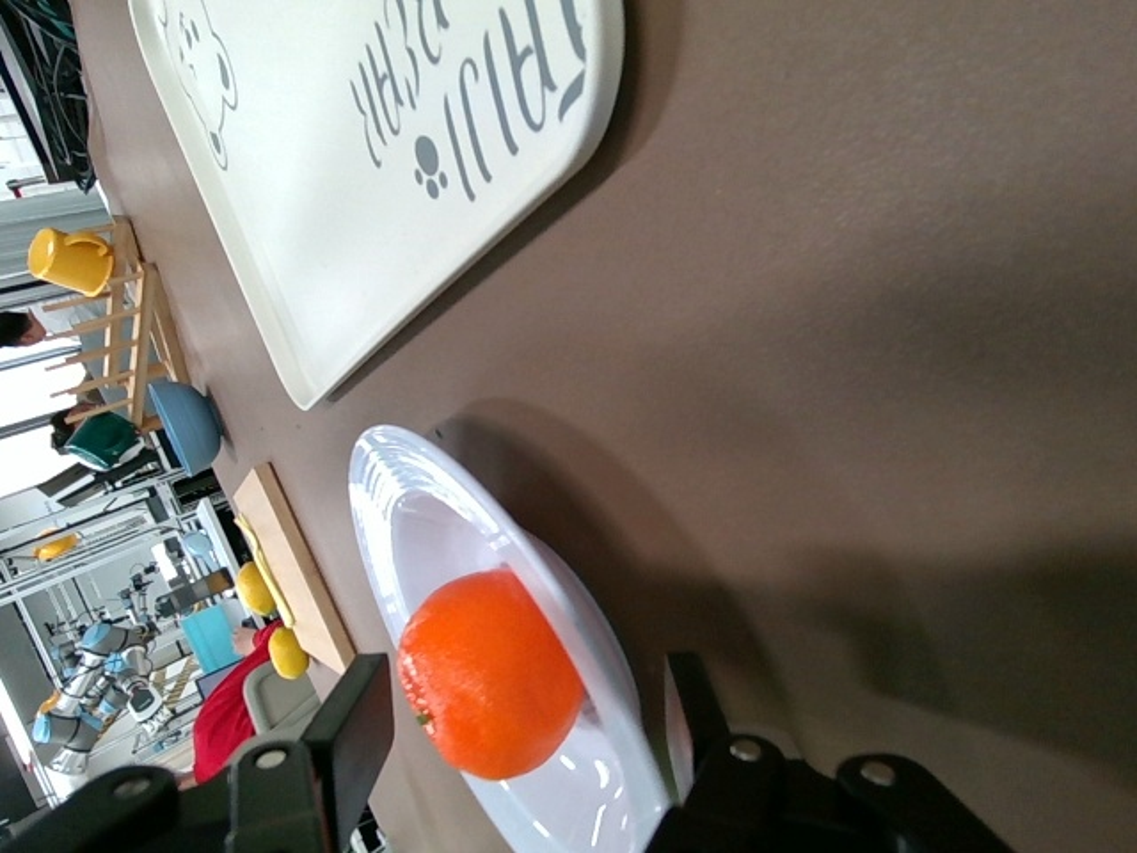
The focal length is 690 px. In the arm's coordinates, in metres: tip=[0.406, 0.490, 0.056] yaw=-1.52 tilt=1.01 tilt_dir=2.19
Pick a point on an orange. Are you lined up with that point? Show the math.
Orange: at (491, 683)
Going straight down, the gripper lands at: (692, 575)
Offset right in the picture ~ -0.036 m
Offset up in the picture ~ -0.047 m
Picture right, in the arm's axes = (cos(yaw), sin(yaw)) = (cos(-1.52), sin(-1.52)) = (0.051, -0.999)
Picture up, in the arm's axes = (-sin(yaw), cos(yaw)) = (0.999, 0.051)
Move = offset right * picture right + offset up * picture up = -0.036 * (0.051, -0.999) + (-0.047) * (0.999, 0.051) = (-0.049, 0.034) m
New position = tip + move = (0.406, 0.490) + (-0.049, 0.034) = (0.357, 0.524) m
Length of the move = sqrt((-0.049)**2 + 0.034**2) = 0.060 m
Lined up (within 0.02 m)? 0.060 >= 0.02, so no
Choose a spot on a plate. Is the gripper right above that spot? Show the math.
Plate: at (432, 528)
Going straight down, the gripper lands at: (692, 575)
Offset right in the picture ~ -0.124 m
Offset up in the picture ~ -0.058 m, ignoring height (the point only appears above the landing spot because of the viewpoint)
Picture right, in the arm's axes = (cos(yaw), sin(yaw)) = (cos(-1.52), sin(-1.52)) = (0.051, -0.999)
Picture up, in the arm's axes = (-sin(yaw), cos(yaw)) = (0.999, 0.051)
Move = offset right * picture right + offset up * picture up = -0.124 * (0.051, -0.999) + (-0.058) * (0.999, 0.051) = (-0.064, 0.121) m
New position = tip + move = (0.406, 0.490) + (-0.064, 0.121) = (0.342, 0.611) m
Length of the move = sqrt((-0.064)**2 + 0.121**2) = 0.137 m
Lined up (within 0.02 m)? 0.137 >= 0.02, so no
